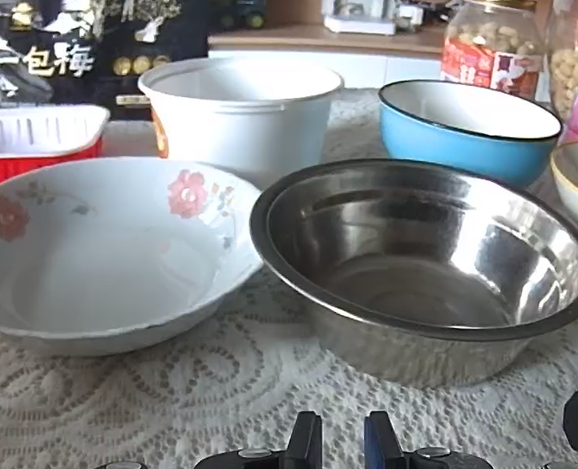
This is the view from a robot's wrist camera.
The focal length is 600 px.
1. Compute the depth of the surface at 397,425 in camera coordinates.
Roughly 24.4 centimetres.
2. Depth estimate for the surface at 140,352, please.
About 27.4 centimetres from the camera.
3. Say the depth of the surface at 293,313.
About 30.9 centimetres.
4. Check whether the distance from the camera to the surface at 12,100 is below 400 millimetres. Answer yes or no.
no
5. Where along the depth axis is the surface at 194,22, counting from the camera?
Estimated at 54.6 centimetres.
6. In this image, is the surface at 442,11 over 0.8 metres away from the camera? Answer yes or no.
yes
